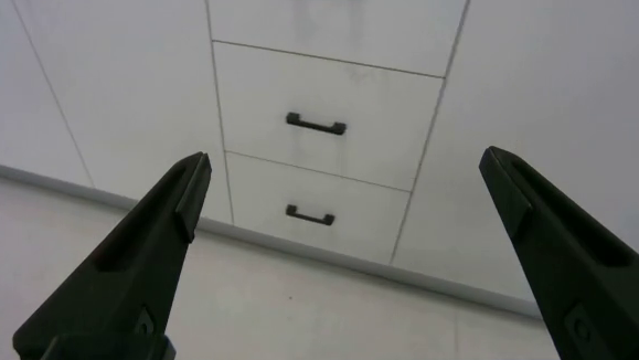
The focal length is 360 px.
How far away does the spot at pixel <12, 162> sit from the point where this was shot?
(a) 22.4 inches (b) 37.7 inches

(b)

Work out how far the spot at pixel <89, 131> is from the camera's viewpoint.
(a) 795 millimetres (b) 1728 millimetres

(a)

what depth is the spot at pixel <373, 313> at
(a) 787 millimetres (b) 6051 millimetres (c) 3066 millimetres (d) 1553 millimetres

(a)

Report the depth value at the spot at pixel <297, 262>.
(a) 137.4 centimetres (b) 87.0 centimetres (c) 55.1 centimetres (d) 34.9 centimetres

(b)

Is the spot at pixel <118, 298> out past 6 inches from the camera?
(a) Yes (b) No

(b)

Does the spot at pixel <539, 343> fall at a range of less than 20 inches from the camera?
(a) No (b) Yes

(a)

